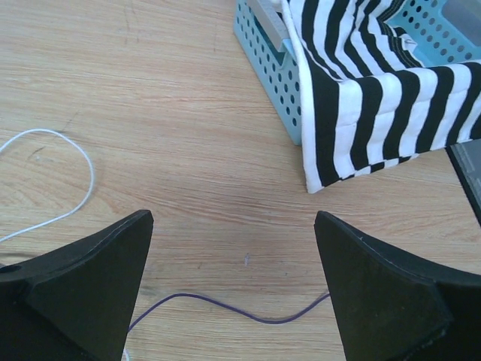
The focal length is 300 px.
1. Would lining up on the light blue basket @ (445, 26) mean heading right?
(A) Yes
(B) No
(A) Yes
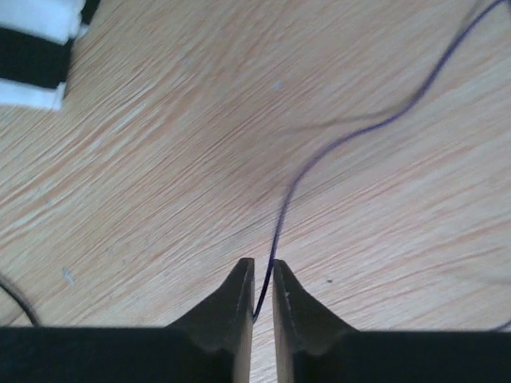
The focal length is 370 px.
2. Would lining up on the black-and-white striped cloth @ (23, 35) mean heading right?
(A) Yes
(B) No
(B) No
